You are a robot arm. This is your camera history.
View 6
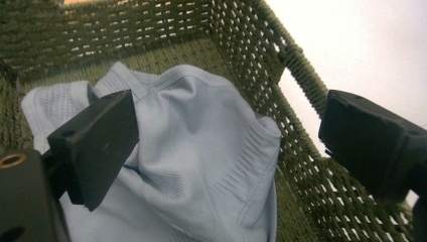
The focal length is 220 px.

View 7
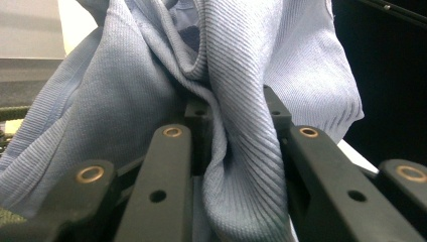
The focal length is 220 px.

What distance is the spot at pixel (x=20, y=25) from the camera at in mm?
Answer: 1204 mm
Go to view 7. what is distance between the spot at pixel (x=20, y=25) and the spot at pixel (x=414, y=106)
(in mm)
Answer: 2035 mm
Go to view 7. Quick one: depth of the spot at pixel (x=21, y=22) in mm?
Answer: 1201 mm
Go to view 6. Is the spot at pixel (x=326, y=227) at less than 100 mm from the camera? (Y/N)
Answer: N
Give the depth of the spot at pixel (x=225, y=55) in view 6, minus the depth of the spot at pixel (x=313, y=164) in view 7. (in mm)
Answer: 222 mm
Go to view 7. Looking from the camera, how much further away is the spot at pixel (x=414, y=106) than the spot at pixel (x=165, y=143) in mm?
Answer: 898 mm
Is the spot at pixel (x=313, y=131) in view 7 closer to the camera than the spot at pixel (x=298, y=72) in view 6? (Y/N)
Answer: Y
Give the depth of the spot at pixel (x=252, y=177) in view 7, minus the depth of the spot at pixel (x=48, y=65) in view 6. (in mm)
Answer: -183 mm
